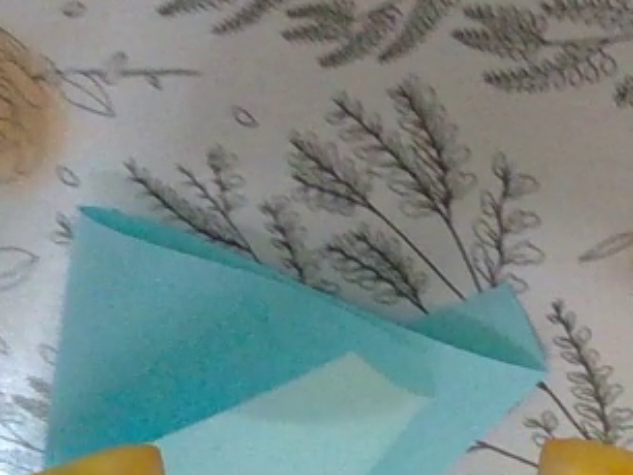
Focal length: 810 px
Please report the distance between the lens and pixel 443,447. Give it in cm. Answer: Somewhere near 13.5 cm.
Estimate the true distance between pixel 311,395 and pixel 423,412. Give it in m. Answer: I get 0.019 m.
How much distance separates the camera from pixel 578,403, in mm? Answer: It's roughly 125 mm from the lens.
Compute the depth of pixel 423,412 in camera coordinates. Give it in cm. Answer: I'd estimate 13.4 cm.
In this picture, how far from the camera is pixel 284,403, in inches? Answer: Roughly 5.6 in.
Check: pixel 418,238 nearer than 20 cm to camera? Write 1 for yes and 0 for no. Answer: 1
